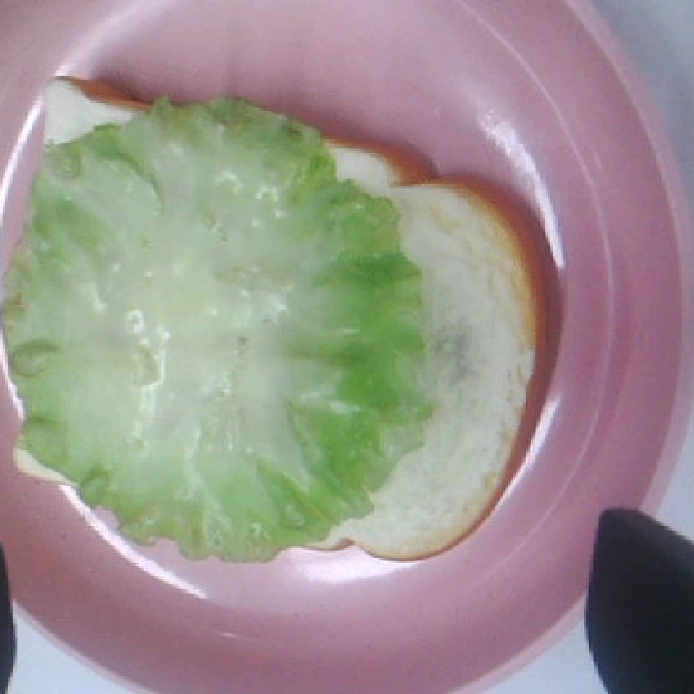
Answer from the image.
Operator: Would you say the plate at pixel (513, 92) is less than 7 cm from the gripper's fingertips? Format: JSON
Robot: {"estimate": false}
